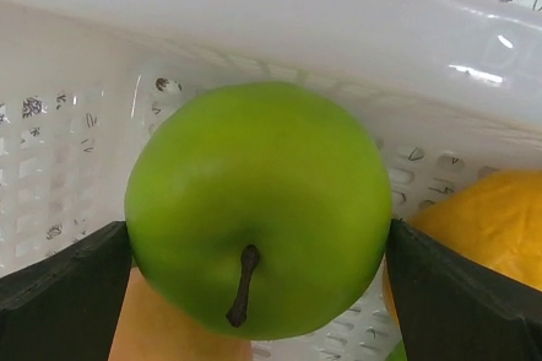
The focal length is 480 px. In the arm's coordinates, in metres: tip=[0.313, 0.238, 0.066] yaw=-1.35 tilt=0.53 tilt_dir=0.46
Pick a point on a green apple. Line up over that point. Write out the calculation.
Green apple: at (258, 190)
Where the gripper would land: (258, 233)
Offset right in the picture ≈ 0.003 m
Offset up in the picture ≈ 0.024 m
Picture right, in the arm's axes = (cos(yaw), sin(yaw)) = (cos(-1.35), sin(-1.35)) = (0.219, -0.976)
Picture up, in the arm's axes = (-sin(yaw), cos(yaw)) = (0.976, 0.219)
Move = offset right × picture right + offset up × picture up = 0.003 × (0.219, -0.976) + 0.024 × (0.976, 0.219) = (0.024, 0.002) m
New position = tip + move = (0.313, 0.238) + (0.024, 0.002) = (0.337, 0.240) m
Distance to move = √(0.024² + 0.002²) = 0.024 m
Already lined up (within 0.02 m)? 0.024 ≥ 0.02, so no
